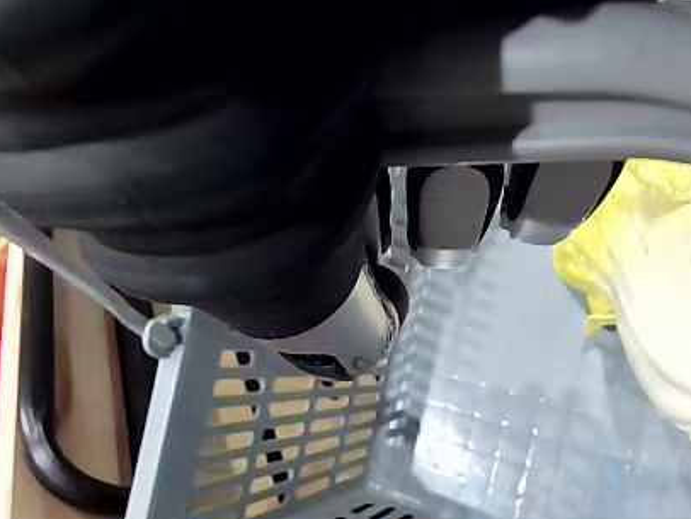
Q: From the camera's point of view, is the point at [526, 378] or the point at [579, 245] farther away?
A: The point at [526, 378].
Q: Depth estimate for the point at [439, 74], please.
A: 0.063 meters.
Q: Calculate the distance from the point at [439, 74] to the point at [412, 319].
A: 0.306 meters.
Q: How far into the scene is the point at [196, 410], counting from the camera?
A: 0.225 meters.
